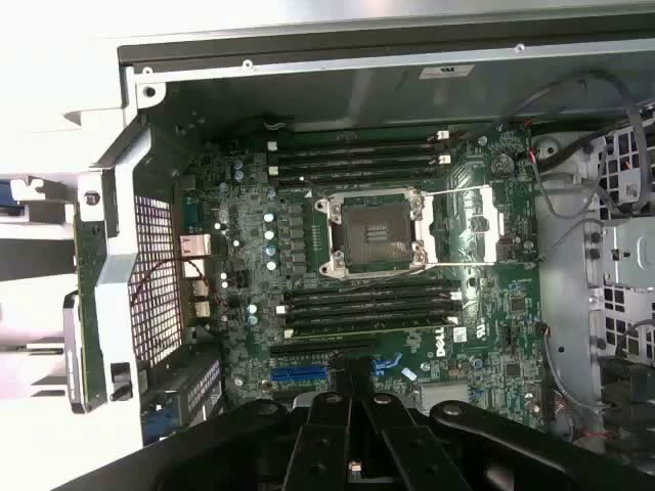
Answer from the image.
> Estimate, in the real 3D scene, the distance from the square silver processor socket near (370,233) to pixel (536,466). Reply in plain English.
Approximately 274 mm.
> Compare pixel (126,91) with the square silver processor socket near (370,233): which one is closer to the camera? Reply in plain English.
The closer one is pixel (126,91).
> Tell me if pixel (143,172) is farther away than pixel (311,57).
yes
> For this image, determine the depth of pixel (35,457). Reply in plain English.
Maybe 370 mm.
